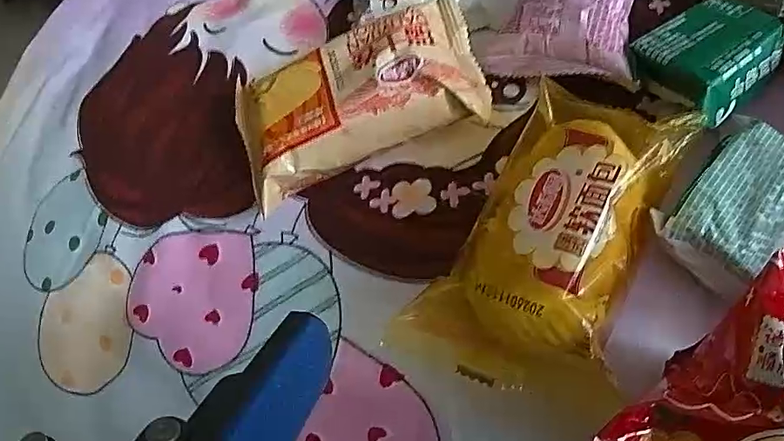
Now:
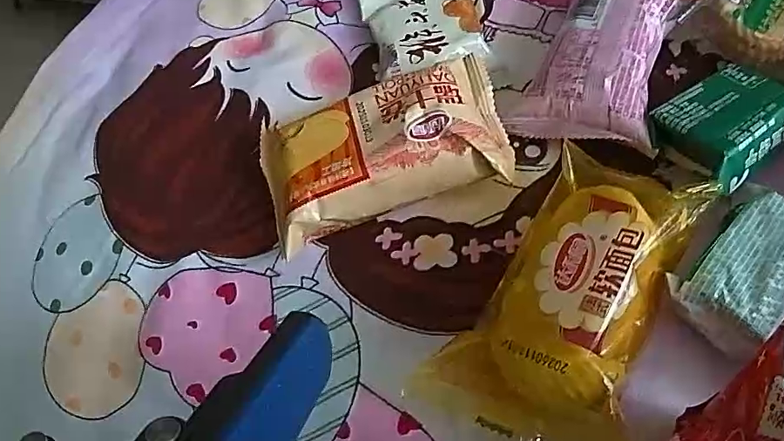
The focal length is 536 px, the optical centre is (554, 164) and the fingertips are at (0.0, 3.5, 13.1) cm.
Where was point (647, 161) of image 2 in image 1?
[628, 95]
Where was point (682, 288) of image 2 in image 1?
[667, 225]
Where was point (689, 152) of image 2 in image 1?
[671, 83]
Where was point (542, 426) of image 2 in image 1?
[523, 373]
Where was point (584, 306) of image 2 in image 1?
[560, 244]
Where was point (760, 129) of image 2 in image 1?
[745, 58]
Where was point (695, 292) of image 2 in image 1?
[681, 228]
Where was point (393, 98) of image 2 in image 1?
[364, 44]
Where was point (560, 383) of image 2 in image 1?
[538, 326]
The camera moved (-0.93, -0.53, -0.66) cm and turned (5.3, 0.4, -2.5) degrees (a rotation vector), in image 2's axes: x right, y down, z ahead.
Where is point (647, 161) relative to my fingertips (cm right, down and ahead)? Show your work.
Match in image 1: (628, 95)
Lens distortion: small
Without the rotation = (628, 95) rotated by (-5.3, -0.4, 2.5) degrees = (626, 148)
Disparity in x = 626 - 647 = -21 px
Pixels from centre = 626 - 554 = 72 px
Depth = (focal length · move right - pixels from centre · move ahead) / disparity = (536 · (-0.93) - 72 · (-0.66)) / (-21) = (-498.48 - (-47.52)) / (-21) = -450.96 / (-21) = 21.5 cm
Right of the camera = (x - centre x) · depth / focal length = (647 - 554) · 21.5 / 536 = 3.7 cm
Down from the camera = (y - centre y) · depth / focal length = (161 - 164) · 21.5 / 536 = -0.1 cm
Offset = (right, down, depth) - fingertips = (3.7, -0.1, 21.5) - (0.0, 3.5, 13.1) = (3.7, -3.6, 8.4) cm
If I closed now, would that point be between the fingertips? no
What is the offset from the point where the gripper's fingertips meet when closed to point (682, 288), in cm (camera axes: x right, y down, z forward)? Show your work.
Match in image 1: (667, 225)
Lens distortion: too large to triangulate
Depth by eye ≈ 17.9 cm
Right of the camera ≈ 4.4 cm
Down from the camera ≈ 4.3 cm
Offset = (right, down, depth) - fingertips = (4.4, 4.3, 17.9) - (0.0, 3.5, 13.1) = (4.4, 0.8, 4.8) cm
If I closed now, would that point be between the fingertips? no
